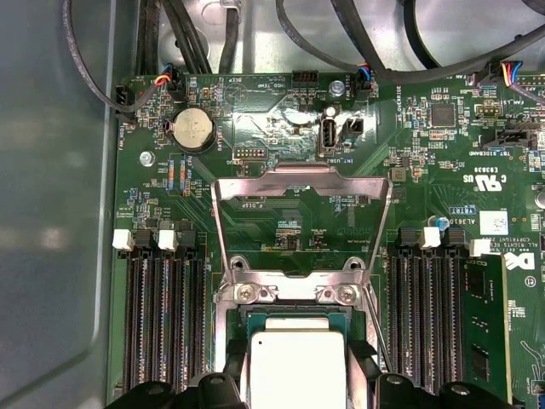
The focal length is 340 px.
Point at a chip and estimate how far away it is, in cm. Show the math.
Pixel: (444, 117)
Endpoints: (431, 115), (454, 115)
Size in pixels = 454 − 431 = 23 px
Actual size ≈ 1.1 cm
Distance from the camera = focal length × actual size / size in pixels = 340 × 1.1 / 23 = 16.3 cm
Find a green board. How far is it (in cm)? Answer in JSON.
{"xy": [421, 138], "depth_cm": 16.4}
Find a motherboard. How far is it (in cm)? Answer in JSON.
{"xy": [453, 257], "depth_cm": 14.9}
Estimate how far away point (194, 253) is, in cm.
15.7
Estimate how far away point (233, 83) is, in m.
0.170
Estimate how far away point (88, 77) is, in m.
0.137
